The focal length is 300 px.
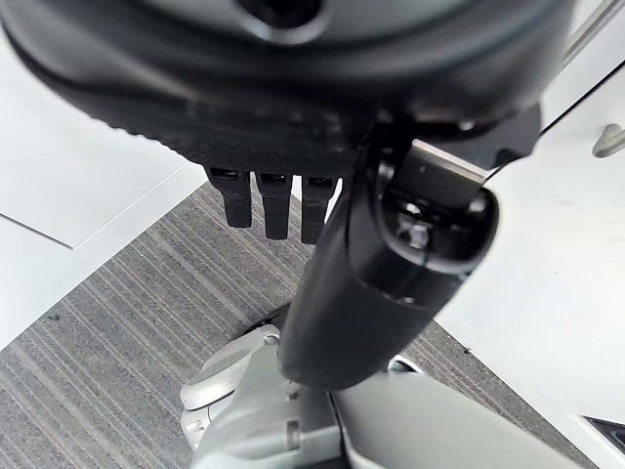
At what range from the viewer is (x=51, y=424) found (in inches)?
21.67

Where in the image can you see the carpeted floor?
(116, 321)

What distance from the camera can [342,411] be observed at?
8.3 cm

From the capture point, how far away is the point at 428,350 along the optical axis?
67.3 cm

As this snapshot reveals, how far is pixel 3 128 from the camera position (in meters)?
0.336

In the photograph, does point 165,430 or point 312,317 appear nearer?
point 312,317

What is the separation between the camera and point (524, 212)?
29.4cm

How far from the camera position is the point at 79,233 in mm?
553

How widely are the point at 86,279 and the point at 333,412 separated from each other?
709 millimetres

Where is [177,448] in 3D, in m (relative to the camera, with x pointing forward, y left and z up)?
(0.566, 0.284, -0.386)

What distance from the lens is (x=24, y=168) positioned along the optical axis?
1.270 feet

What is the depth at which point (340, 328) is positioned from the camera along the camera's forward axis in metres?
0.066

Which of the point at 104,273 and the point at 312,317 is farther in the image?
the point at 104,273

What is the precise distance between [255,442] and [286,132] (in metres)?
0.082

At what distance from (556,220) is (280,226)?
0.262m

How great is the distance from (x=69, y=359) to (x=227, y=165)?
72.0 cm

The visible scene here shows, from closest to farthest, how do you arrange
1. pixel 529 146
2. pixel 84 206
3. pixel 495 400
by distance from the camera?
pixel 529 146 → pixel 84 206 → pixel 495 400

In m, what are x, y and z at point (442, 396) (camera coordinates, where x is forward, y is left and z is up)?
(0.086, -0.033, -0.043)
